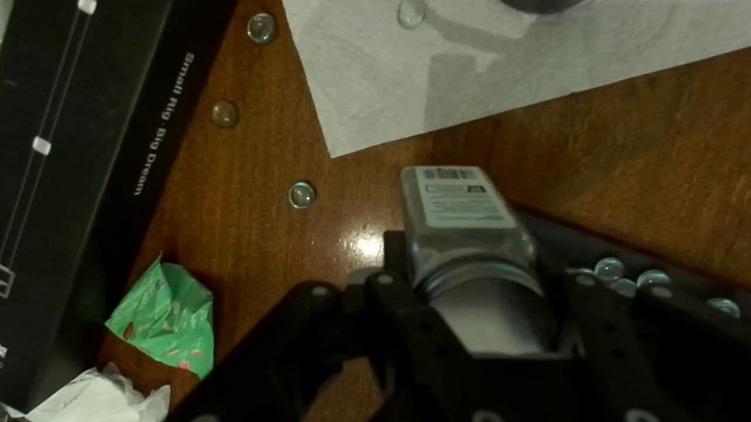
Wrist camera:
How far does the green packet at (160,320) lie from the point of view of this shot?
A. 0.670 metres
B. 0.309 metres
B

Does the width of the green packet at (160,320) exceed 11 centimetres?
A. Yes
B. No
B

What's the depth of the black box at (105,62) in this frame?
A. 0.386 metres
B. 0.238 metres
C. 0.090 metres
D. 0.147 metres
B

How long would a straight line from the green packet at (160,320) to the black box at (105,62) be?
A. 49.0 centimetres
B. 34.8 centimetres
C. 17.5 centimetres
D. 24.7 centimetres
C

